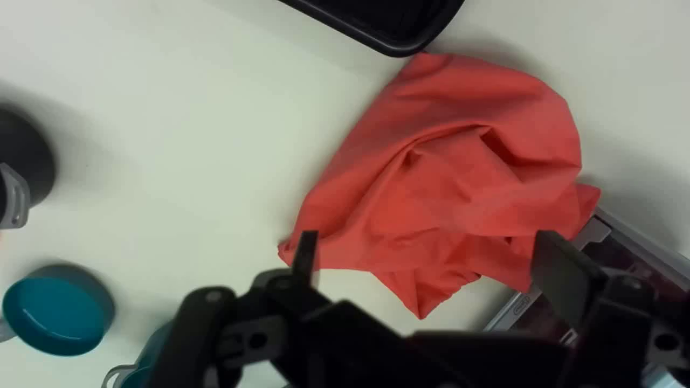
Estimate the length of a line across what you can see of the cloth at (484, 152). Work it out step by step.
Real span ≈ 26.3 cm
Opposite edges: (391, 289), (535, 78)
Apparent span = sqrt((535 - 391)^2 + (289 - 78)^2) = 255 px
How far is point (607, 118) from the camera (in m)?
0.42
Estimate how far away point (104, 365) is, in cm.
52.0
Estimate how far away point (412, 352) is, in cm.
8.0
